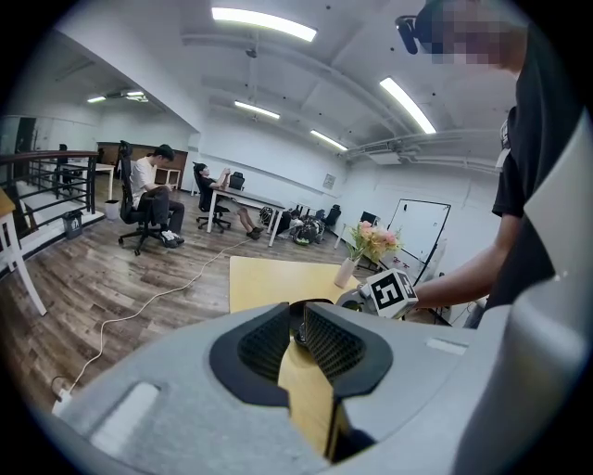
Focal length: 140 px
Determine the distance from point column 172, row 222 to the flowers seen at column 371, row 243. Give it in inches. 93.2 in
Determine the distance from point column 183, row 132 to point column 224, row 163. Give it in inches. 79.1 in
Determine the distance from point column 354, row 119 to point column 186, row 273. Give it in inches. 193.1 in
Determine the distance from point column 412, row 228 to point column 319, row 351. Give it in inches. 111.4 in
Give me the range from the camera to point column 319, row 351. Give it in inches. 3.3 in
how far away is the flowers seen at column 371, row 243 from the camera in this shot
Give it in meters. 0.450 m
